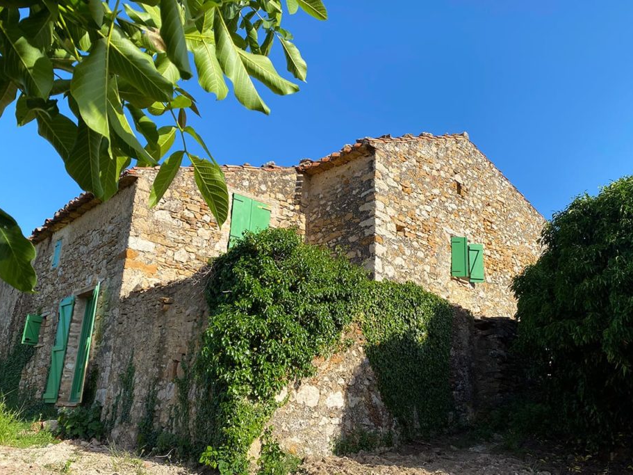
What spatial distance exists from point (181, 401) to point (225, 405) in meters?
1.11

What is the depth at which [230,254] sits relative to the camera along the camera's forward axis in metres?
7.48

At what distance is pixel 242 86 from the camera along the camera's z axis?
1.69m

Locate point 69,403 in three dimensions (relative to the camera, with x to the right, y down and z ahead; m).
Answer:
(-4.11, 2.76, 9.32)

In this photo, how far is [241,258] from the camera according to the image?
7.26 m

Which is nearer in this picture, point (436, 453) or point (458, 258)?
point (436, 453)

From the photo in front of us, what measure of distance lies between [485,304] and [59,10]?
10.3m

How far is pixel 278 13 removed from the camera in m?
2.46

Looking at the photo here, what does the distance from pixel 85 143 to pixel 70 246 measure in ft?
34.9

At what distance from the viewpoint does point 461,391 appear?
9394 millimetres

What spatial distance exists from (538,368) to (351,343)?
3013mm

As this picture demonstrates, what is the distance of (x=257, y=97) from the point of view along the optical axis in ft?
5.66

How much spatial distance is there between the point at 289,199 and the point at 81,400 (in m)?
5.08

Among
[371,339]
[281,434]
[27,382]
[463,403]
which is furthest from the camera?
[27,382]

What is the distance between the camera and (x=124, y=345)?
869cm

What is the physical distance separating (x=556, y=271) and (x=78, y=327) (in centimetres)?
812

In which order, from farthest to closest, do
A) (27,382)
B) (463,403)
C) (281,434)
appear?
(27,382) → (463,403) → (281,434)

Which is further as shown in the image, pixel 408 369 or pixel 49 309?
pixel 49 309

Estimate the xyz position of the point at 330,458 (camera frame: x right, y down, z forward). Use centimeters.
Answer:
(17, 272, 681)

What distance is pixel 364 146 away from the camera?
1000cm

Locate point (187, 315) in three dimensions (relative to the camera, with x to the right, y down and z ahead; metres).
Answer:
(-1.80, 1.08, 7.75)

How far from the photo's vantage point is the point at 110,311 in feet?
30.1

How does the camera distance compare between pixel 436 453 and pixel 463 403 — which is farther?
pixel 463 403
